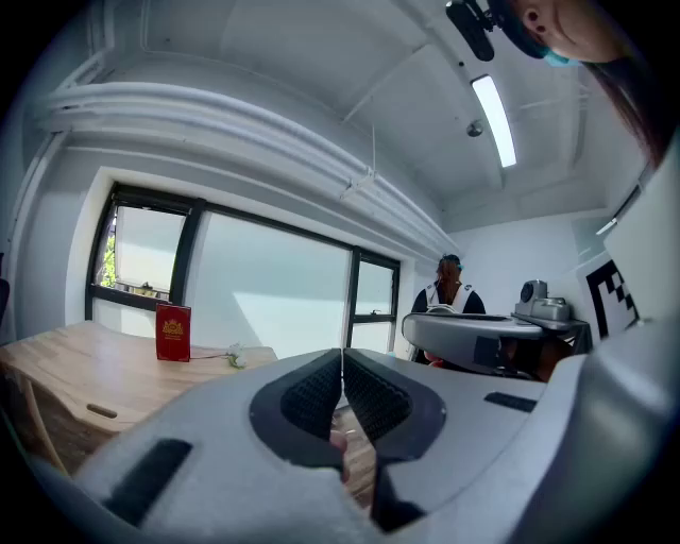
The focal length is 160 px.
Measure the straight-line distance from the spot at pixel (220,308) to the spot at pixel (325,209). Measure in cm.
The distance separating the spot at pixel (220,308) and the spot at pixel (325,209) is roughly 126.5 cm.
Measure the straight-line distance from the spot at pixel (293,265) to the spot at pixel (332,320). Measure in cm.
The distance separating the spot at pixel (293,265) and the spot at pixel (332,320) is roughly 75.3 cm.
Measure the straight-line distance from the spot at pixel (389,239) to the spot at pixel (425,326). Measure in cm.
The distance separating the spot at pixel (389,239) and the spot at pixel (425,326) is roughly 195.1 cm.
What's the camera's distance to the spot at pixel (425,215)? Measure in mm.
Relative to the camera, the spot at pixel (425,215) sits at a depth of 1475 mm.
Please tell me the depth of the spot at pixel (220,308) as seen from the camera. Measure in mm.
Along the camera's viewing axis, the spot at pixel (220,308) is 1152 mm out.
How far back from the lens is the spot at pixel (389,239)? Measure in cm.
Measured from the camera, the spot at pixel (389,239) is 192.3 cm away.
